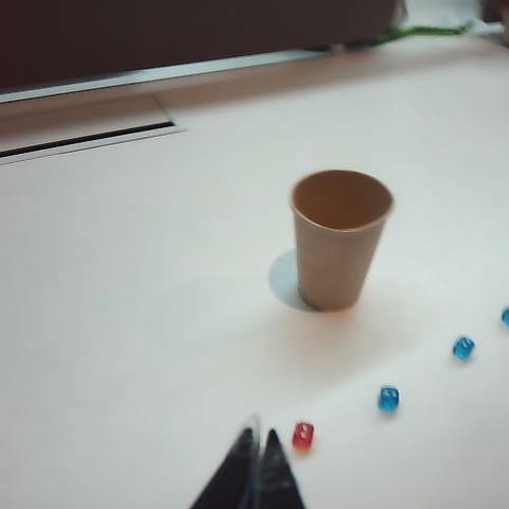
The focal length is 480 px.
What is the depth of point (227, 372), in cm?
33.0
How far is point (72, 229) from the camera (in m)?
0.433
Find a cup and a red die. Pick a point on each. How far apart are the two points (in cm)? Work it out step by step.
Cup: at (340, 238), depth ≈ 31.0 cm
Red die: at (304, 435), depth ≈ 28.7 cm
Offset across the image ≈ 12.0 cm
Depth offset = 31.0 - 28.7 = 2.3 cm
Straight-line distance = sqrt(offset across the image^2 + depth offset^2) = sqrt(12.0^2 + 2.3^2) = 12.2 cm
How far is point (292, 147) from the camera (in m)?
0.565
